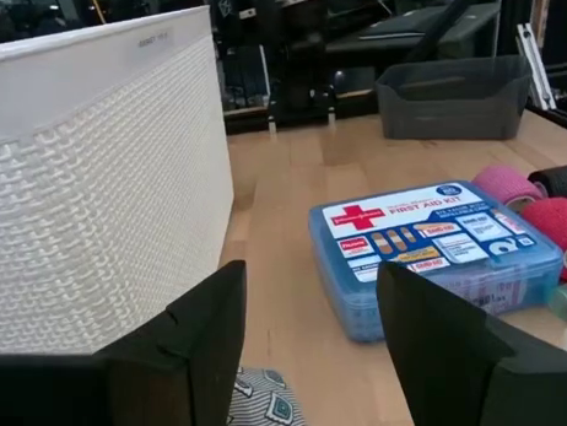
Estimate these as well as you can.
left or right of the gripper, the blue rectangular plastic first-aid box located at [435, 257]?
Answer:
right
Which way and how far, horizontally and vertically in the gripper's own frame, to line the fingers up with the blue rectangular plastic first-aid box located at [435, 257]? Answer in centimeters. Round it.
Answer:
right 11 cm, down 8 cm
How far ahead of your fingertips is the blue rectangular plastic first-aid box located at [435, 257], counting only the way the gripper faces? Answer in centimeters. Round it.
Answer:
about 16 cm
